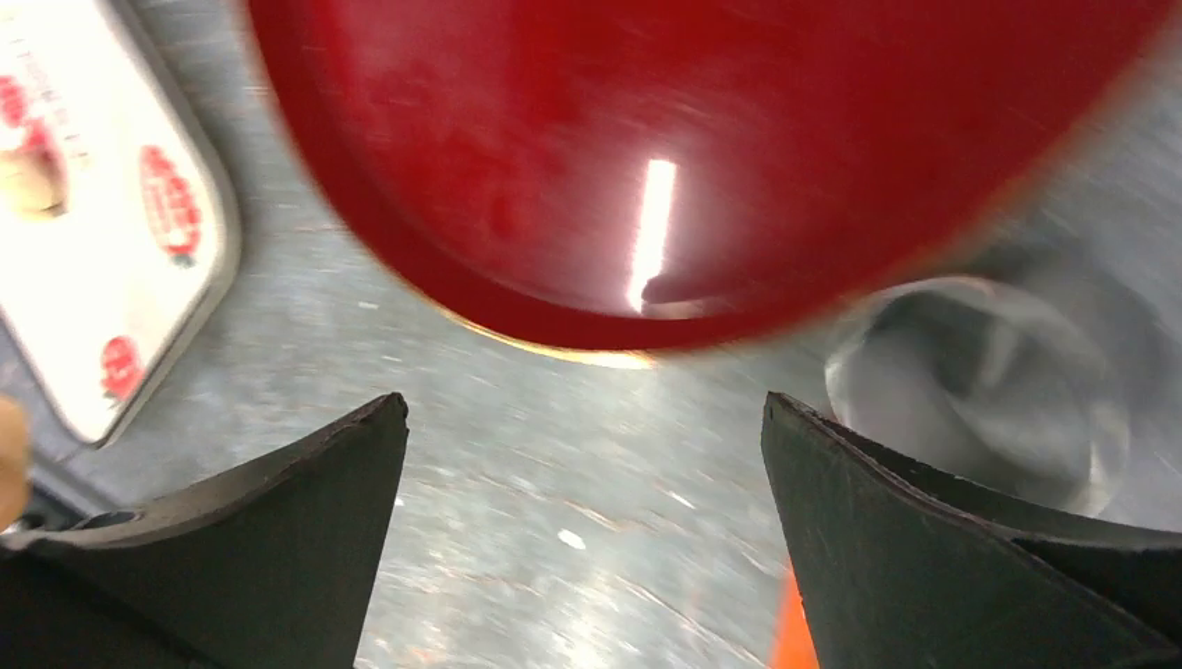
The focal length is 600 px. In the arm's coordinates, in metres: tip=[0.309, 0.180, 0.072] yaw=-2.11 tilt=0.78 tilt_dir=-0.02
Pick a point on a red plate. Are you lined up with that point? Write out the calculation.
Red plate: at (637, 173)
Where the gripper would land if it went straight down: (643, 365)
Error right in the image: about -0.012 m
Error up in the image: about 0.058 m
Image right, in the arm's axes = (cos(yaw), sin(yaw)) = (cos(-2.11), sin(-2.11)) = (-0.513, -0.858)
Image up, in the arm's axes = (-sin(yaw), cos(yaw)) = (0.858, -0.513)
Move = error right * image right + error up * image up = -0.012 * (-0.513, -0.858) + 0.058 * (0.858, -0.513) = (0.056, -0.019) m
Goal = tip + move = (0.309, 0.180) + (0.056, -0.019) = (0.365, 0.161) m
Length of the move = sqrt(0.056^2 + (-0.019)^2) = 0.059 m
Lined up (within 0.02 m)? 0.059 >= 0.02, so no
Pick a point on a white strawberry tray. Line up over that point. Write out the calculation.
White strawberry tray: at (120, 258)
Where the gripper would land if it went straight down: (643, 365)
Error right in the image: about -0.343 m
Error up in the image: about 0.016 m
Image right, in the arm's axes = (cos(yaw), sin(yaw)) = (cos(-2.11), sin(-2.11)) = (-0.513, -0.858)
Image up, in the arm's axes = (-sin(yaw), cos(yaw)) = (0.858, -0.513)
Move = error right * image right + error up * image up = -0.343 * (-0.513, -0.858) + 0.016 * (0.858, -0.513) = (0.190, 0.286) m
Goal = tip + move = (0.309, 0.180) + (0.190, 0.286) = (0.499, 0.466) m
Length of the move = sqrt(0.190^2 + 0.286^2) = 0.343 m
Already lined up (within 0.02 m)? 0.343 >= 0.02, so no
